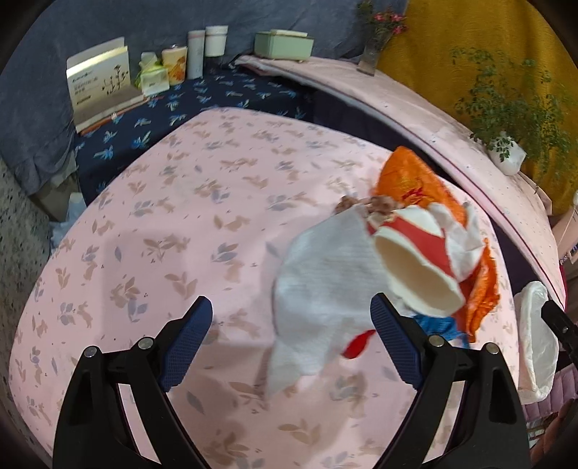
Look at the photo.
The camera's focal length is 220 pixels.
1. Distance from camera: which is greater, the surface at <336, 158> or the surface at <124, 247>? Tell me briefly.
The surface at <336, 158> lies farther out.
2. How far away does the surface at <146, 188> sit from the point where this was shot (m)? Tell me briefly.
The surface at <146, 188> sits about 0.242 meters away.
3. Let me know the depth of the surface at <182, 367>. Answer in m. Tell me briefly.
0.069 meters.
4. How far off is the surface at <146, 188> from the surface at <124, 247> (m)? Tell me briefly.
Roughly 0.093 meters in a straight line.
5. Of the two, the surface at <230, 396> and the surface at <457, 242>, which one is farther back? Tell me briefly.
Looks like the surface at <457, 242>.
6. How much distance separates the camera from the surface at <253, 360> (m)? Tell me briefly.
Estimated at 0.151 meters.
